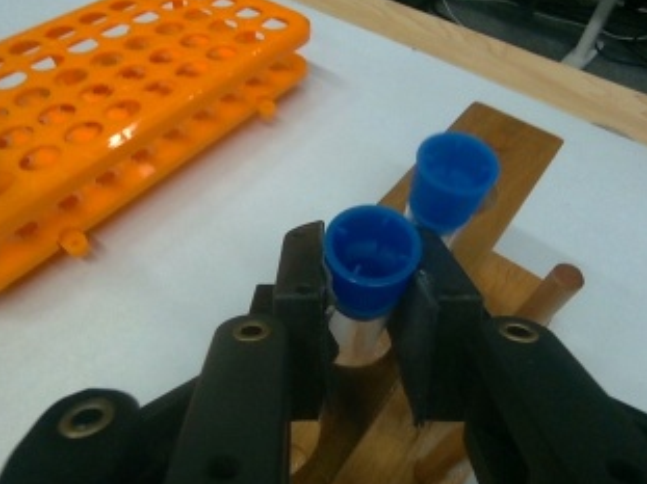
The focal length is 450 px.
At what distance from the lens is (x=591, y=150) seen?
28.4cm

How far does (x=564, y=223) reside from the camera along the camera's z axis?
9.73 inches

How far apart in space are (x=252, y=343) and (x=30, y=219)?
0.17 metres

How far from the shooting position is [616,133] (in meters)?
0.33

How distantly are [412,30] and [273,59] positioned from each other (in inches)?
7.91

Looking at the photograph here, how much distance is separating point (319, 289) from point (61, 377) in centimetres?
16.3

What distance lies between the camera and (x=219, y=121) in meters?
0.26

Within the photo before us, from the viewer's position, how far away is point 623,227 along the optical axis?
24.7 cm

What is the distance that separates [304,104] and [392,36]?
0.15 metres

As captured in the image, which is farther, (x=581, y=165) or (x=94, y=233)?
(x=581, y=165)

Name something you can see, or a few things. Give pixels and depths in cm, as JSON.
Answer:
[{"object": "blue-capped tube", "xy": [371, 256], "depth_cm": 8.6}]

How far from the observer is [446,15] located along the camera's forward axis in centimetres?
169.3

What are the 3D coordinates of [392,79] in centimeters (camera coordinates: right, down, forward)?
(4.9, -11.6, 32.4)

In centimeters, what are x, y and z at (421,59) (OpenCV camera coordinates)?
(7.4, -13.8, 34.1)

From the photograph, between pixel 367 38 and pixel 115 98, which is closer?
pixel 115 98

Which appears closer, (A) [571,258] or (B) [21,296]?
(B) [21,296]

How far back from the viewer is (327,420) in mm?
83

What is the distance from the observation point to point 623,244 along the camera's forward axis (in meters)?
0.24
